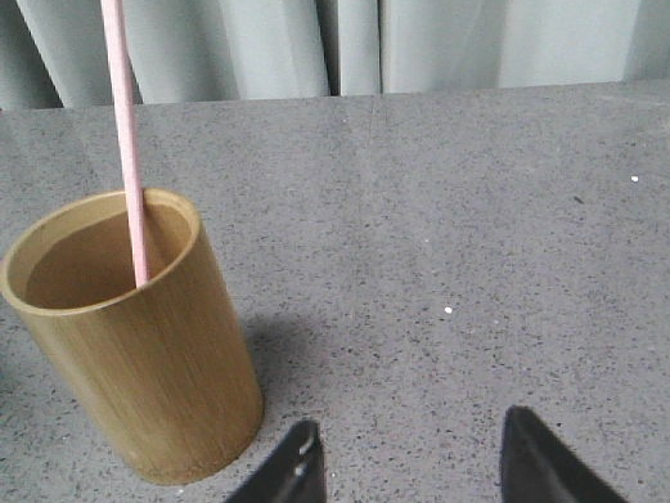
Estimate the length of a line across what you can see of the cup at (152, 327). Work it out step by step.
Actual span ≈ 14.6 cm
Opposite edges: (67, 205), (239, 453)
Span in pixels = sqrt((239 - 67)^2 + (453 - 205)^2) = 302 px
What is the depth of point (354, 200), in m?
0.500
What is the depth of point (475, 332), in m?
0.391
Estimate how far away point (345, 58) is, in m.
0.610
